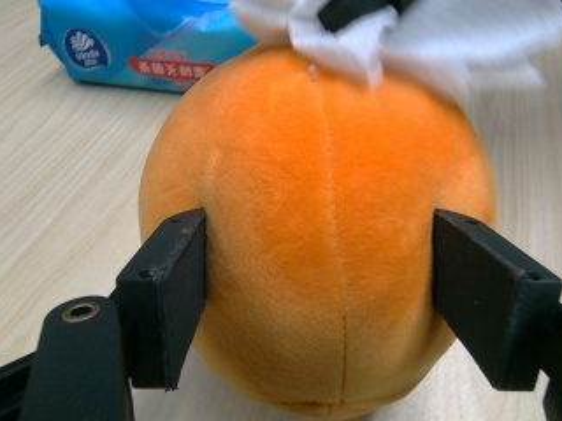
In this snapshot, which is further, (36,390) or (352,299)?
(352,299)

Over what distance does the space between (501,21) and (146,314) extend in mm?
112

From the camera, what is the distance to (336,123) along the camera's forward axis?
0.081 m

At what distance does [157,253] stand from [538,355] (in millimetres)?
71

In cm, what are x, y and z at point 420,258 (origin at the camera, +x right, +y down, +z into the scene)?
(3.1, 1.1, 8.3)

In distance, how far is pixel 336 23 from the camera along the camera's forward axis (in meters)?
0.093

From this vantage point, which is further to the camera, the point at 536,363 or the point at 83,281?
the point at 83,281

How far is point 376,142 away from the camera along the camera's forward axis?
82mm

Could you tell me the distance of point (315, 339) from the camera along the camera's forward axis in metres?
0.080

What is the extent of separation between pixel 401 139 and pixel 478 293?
36 millimetres

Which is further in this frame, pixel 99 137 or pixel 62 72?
pixel 62 72

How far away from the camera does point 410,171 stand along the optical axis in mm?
83

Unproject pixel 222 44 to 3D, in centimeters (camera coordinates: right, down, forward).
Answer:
(-3.5, -10.0, 22.9)

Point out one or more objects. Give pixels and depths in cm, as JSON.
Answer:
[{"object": "pack", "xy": [141, 42], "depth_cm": 24.1}]

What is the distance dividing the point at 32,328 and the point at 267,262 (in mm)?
144

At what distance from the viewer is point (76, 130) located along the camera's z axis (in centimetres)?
25.3

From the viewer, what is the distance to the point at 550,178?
20.9 centimetres

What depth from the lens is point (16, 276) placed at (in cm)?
18.5
